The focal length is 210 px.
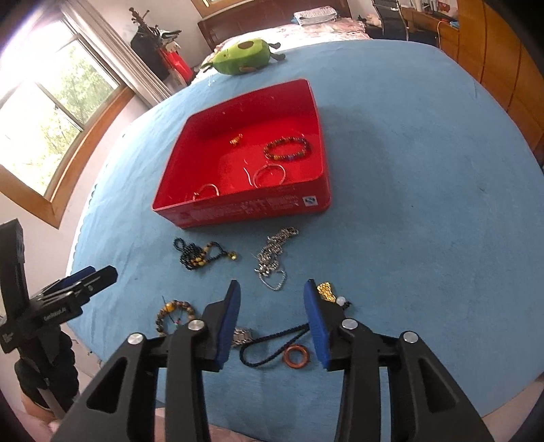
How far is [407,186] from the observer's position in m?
0.23

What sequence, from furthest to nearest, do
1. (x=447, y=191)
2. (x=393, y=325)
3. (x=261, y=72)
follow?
(x=261, y=72), (x=447, y=191), (x=393, y=325)

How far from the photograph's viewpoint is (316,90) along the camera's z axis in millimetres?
356

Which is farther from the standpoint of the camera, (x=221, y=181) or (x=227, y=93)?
(x=227, y=93)

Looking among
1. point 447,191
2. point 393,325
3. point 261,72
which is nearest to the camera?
point 393,325

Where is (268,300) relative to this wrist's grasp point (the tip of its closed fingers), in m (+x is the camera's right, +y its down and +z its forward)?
(-0.006, 0.044, 0.108)

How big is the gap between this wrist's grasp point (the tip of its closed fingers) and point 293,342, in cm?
11.9

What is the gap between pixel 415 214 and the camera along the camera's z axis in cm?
21.2

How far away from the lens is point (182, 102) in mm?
580

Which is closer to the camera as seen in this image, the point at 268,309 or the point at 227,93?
the point at 268,309

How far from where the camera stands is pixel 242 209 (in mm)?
258

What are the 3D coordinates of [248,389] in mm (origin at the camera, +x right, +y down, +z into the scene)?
(-30, 190, 199)

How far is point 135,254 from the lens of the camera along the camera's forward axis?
1.149 feet

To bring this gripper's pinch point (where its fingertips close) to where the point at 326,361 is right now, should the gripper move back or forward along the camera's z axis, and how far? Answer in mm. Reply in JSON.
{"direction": "back", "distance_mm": 67}

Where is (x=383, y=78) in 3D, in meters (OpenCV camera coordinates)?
(0.245, -0.338, 0.318)

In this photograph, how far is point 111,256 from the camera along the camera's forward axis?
15.08 inches

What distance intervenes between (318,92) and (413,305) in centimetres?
40.7

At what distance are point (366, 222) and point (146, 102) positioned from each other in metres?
2.25

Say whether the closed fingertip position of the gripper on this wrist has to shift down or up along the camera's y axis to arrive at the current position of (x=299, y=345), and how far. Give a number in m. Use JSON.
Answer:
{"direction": "down", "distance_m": 0.088}

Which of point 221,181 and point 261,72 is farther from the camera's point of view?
point 261,72

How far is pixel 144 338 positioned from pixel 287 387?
198 mm

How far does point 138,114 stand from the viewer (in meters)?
1.46

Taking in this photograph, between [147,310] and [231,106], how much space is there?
39.6 centimetres

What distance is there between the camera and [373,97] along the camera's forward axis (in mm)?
303

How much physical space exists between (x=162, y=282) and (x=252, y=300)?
167 millimetres

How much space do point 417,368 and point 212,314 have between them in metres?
0.08

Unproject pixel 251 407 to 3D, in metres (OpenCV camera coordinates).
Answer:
(-0.025, 0.214, 0.187)
